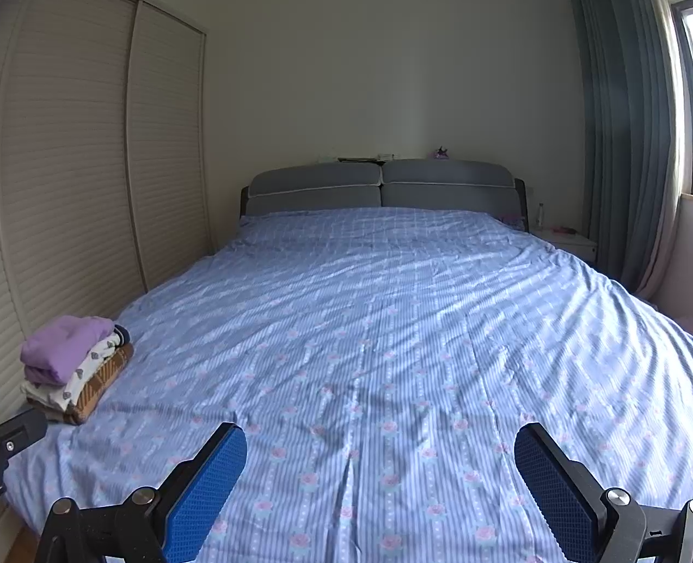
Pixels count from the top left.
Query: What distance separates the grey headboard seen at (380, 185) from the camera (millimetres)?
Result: Maybe 2103 millimetres.
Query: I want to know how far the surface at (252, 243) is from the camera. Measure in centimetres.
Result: The surface at (252, 243) sits about 170.3 centimetres away.
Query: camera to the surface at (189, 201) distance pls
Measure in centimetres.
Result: About 227.3 centimetres from the camera.
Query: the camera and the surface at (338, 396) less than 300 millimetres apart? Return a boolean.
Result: false
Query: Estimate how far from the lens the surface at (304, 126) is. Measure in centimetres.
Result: 228.5 centimetres, roughly.
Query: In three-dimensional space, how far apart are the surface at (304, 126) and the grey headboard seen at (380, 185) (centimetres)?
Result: They're about 77.8 centimetres apart.
